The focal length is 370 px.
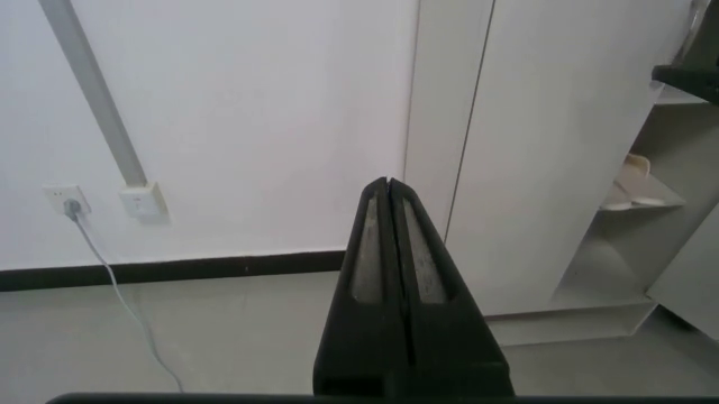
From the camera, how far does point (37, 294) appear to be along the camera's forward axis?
2.523 feet

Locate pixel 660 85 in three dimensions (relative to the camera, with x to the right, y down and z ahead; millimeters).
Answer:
(328, -130, 390)

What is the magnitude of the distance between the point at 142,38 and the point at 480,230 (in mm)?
551

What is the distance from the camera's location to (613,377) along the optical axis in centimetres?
69.4

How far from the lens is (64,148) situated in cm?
60.3

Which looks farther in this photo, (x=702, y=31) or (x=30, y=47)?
(x=30, y=47)

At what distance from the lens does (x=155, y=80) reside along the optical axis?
55.8 centimetres

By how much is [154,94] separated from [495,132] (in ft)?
1.670

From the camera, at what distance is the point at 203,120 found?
60.2cm

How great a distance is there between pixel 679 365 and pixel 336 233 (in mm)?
733

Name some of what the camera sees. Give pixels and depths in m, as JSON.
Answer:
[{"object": "pale slipper", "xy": [638, 191], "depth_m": 0.597}]

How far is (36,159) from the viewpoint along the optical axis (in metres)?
0.610

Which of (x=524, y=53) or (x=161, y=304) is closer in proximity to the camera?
(x=524, y=53)

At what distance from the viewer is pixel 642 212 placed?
679 mm

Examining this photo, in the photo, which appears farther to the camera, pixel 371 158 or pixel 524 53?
pixel 371 158

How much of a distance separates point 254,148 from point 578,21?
49.8 cm

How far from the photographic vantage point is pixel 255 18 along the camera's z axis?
20.71 inches

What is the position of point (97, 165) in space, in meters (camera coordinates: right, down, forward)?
(-0.449, -0.069, 0.626)
